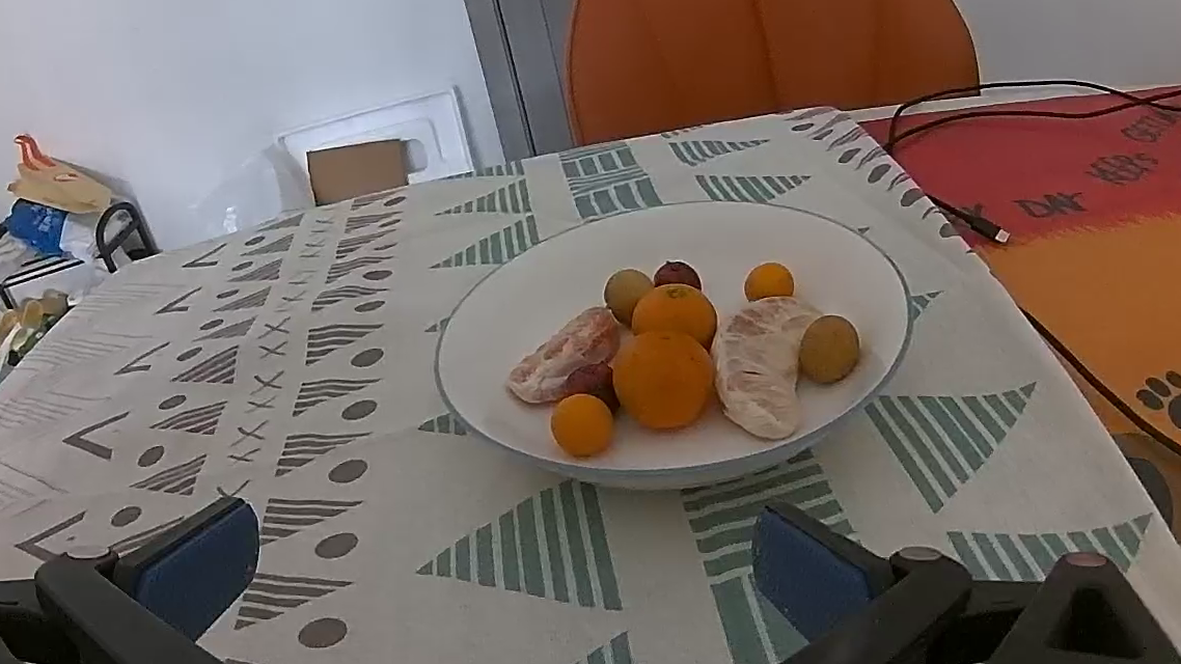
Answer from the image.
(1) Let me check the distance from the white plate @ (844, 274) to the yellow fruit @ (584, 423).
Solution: The distance is about 144 mm.
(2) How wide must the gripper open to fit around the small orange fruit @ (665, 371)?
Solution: The small orange fruit @ (665, 371): about 39 mm.
